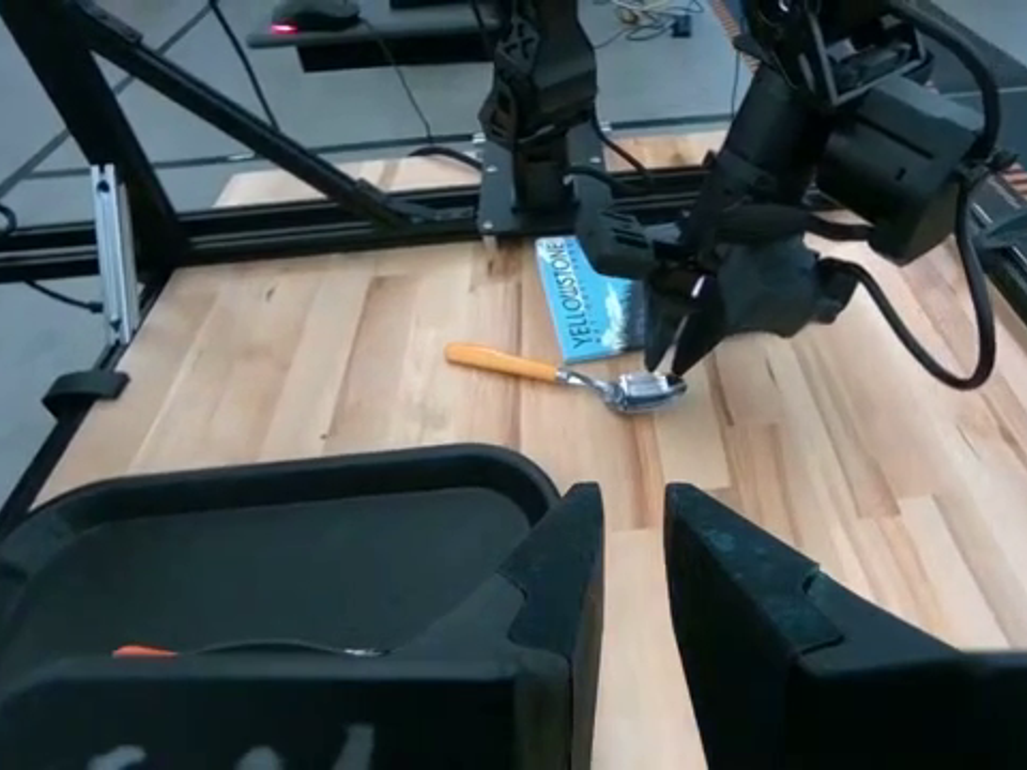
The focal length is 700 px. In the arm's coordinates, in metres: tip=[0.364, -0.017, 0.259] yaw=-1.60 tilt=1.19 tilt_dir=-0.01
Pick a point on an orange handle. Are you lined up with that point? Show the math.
Orange handle: pixel (478, 356)
Where the gripper would land, going straight down: below the picture
Offset right in the picture ≈ -0.099 m
Offset up in the picture ≈ 0.345 m
Picture right, in the arm's axes = (cos(yaw), sin(yaw)) = (cos(-1.60), sin(-1.60)) = (-0.029, -1.000)
Picture up, in the arm's axes = (-sin(yaw), cos(yaw)) = (1.000, -0.029)
Move = offset right · picture right + offset up · picture up = -0.099 · (-0.029, -1.000) + 0.345 · (1.000, -0.029) = (0.348, 0.089) m
Goal = tip + move = (0.364, -0.017) + (0.348, 0.089) = (0.712, 0.072) m
Distance to move = √(0.348² + 0.089²) = 0.359 m
Lined up (within 0.02 m)? 0.359 ≥ 0.02, so no
